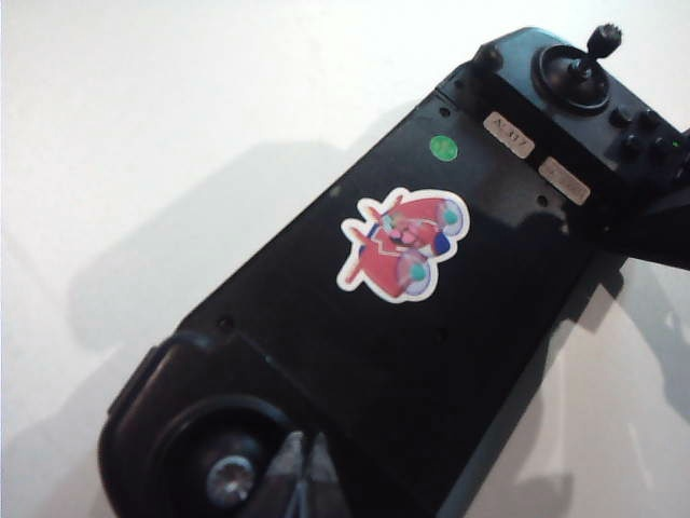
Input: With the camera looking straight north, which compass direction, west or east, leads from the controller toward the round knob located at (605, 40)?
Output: East.
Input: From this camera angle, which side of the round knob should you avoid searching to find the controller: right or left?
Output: Right.
